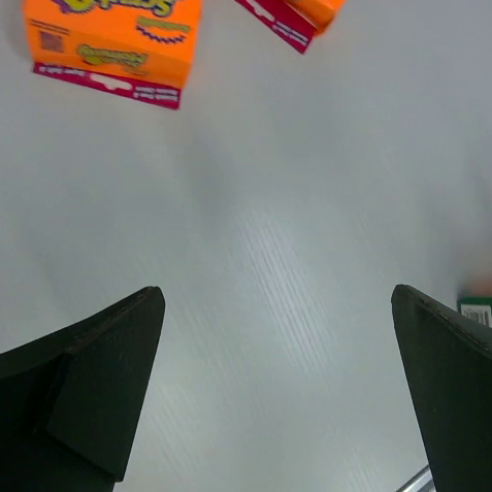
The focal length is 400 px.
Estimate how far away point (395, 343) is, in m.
0.367
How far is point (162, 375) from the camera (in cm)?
29.3
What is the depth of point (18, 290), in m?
0.263
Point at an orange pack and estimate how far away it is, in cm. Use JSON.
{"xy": [122, 45], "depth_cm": 25.8}
